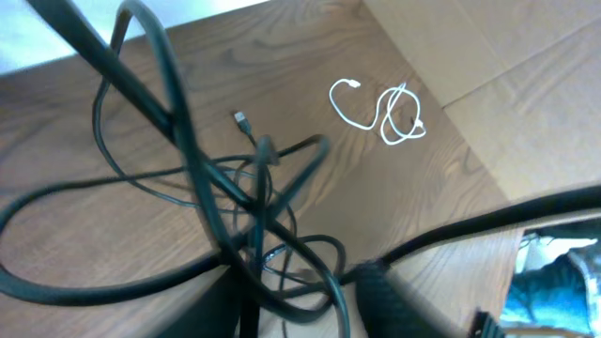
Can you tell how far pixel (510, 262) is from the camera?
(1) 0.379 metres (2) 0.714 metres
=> 2
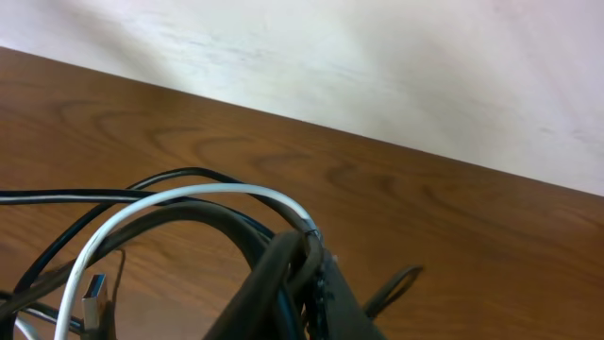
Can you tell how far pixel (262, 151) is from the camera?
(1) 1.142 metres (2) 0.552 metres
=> 2
